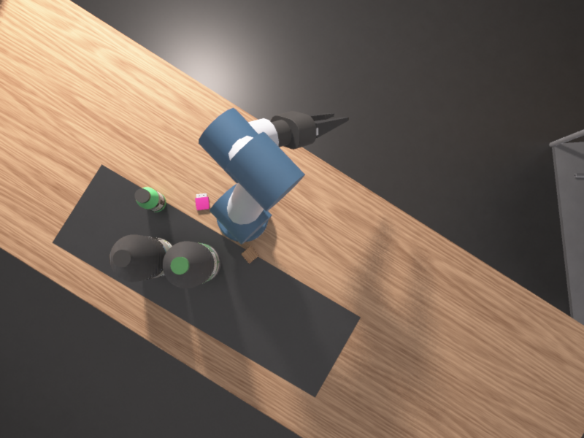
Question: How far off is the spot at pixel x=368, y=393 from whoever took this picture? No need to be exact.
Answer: 119 cm

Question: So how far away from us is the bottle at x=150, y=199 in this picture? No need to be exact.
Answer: 108 cm

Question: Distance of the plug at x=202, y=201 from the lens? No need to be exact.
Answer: 120 cm

